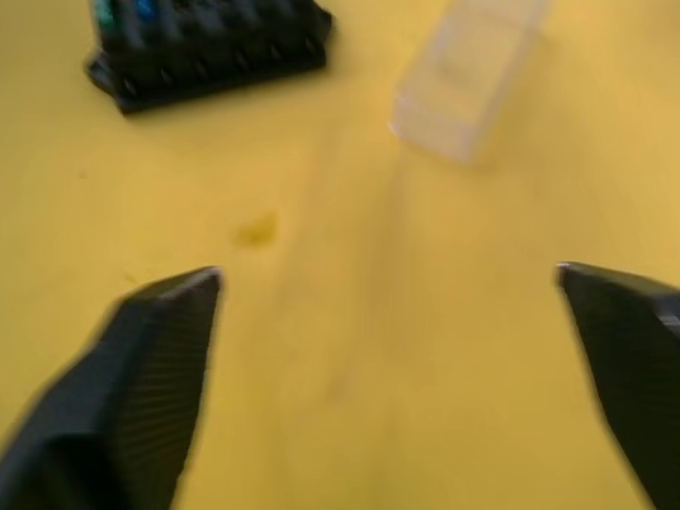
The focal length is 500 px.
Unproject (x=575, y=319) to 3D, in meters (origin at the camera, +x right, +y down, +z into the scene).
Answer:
(0.047, 0.013, 0.098)

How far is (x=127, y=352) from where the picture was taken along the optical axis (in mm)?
65

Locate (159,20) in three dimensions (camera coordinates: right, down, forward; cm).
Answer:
(-7.2, -9.3, 19.3)

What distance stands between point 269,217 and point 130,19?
0.321 feet

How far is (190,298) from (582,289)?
0.073 metres

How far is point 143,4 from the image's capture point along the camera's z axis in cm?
19.1

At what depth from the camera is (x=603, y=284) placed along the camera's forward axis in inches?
3.40

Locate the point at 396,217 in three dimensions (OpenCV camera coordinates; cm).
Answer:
(2.2, -1.5, 19.4)

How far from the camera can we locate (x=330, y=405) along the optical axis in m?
0.155

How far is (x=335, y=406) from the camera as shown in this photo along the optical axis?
0.508 feet

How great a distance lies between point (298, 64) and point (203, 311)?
154 millimetres

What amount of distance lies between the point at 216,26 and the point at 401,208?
0.346 ft

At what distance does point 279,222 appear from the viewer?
0.628ft

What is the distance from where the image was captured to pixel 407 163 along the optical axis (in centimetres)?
20.6

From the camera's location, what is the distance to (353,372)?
162mm

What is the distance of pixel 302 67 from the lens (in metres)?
0.216
